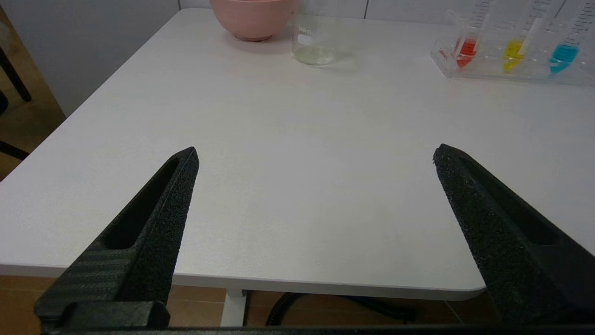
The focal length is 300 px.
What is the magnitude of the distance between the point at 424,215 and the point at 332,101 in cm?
19.2

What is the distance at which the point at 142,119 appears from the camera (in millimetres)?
346

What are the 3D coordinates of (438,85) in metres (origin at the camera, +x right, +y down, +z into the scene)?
(0.212, -0.117, 0.438)

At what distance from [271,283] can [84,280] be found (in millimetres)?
167

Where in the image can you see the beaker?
(312,39)

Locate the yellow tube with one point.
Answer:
(514, 46)

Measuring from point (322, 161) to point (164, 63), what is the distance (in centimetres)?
29.7

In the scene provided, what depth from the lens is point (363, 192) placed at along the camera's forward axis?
0.282 meters

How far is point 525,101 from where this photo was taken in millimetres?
416

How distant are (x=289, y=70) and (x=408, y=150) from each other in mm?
218

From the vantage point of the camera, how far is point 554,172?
1.027 feet

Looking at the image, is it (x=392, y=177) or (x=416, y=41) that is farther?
(x=416, y=41)

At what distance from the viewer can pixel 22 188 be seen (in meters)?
0.266

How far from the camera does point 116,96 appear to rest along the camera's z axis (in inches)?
14.77

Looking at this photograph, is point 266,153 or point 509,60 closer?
point 266,153

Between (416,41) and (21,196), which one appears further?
(416,41)

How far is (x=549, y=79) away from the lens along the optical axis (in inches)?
18.16

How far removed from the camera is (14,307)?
32.98 inches

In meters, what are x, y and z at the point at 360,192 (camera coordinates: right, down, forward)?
(0.062, 0.025, 0.282)
